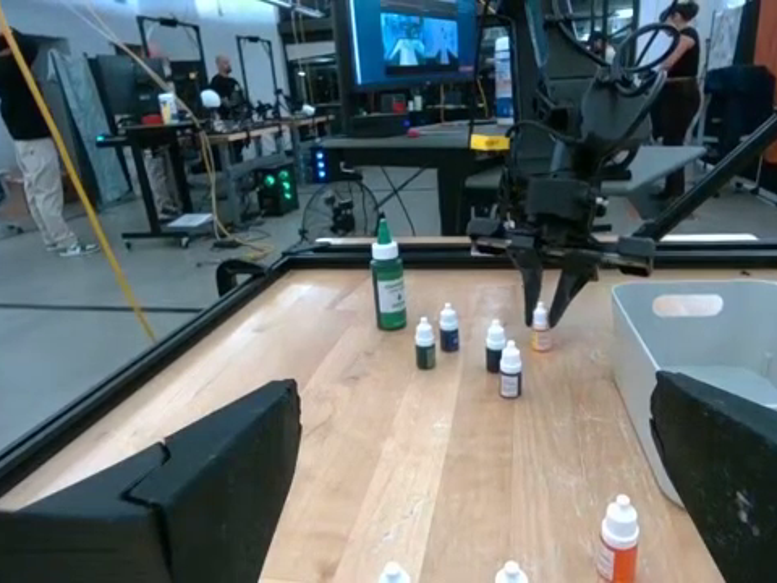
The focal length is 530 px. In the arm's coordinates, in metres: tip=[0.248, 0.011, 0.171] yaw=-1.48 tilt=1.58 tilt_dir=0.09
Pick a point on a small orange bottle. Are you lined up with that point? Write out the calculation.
Small orange bottle: at (619, 536)
Going straight down, the gripper lands: below the picture
Error right in the picture ~ 0.080 m
Error up in the picture ~ 0.109 m
Picture right, in the arm's axes = (cos(yaw), sin(yaw)) = (cos(-1.48), sin(-1.48)) = (0.091, -0.996)
Picture up, in the arm's axes = (-sin(yaw), cos(yaw)) = (0.996, 0.091)
Move = error right * picture right + error up * picture up = 0.080 * (0.091, -0.996) + 0.109 * (0.996, 0.091) = (0.116, -0.070) m
New position = tip + move = (0.248, 0.011) + (0.116, -0.070) = (0.364, -0.059) m
Distance to move = sqrt(0.116**2 + (-0.070)**2) = 0.135 m
Lined up (within 0.02 m)? 0.135 >= 0.02, so no
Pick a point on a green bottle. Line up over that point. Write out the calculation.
Green bottle: at (389, 269)
Going straight down, the gripper lands: below the picture
Error right in the picture ~ -0.052 m
Error up in the picture ~ 0.432 m
Picture right, in the arm's axes = (cos(yaw), sin(yaw)) = (cos(-1.48), sin(-1.48)) = (0.091, -0.996)
Picture up, in the arm's axes = (-sin(yaw), cos(yaw)) = (0.996, 0.091)
Move = error right * picture right + error up * picture up = -0.052 * (0.091, -0.996) + 0.432 * (0.996, 0.091) = (0.426, 0.091) m
New position = tip + move = (0.248, 0.011) + (0.426, 0.091) = (0.674, 0.102) m
Distance to move = sqrt(0.426**2 + 0.091**2) = 0.436 m
Already lined up (within 0.02 m)? 0.436 >= 0.02, so no
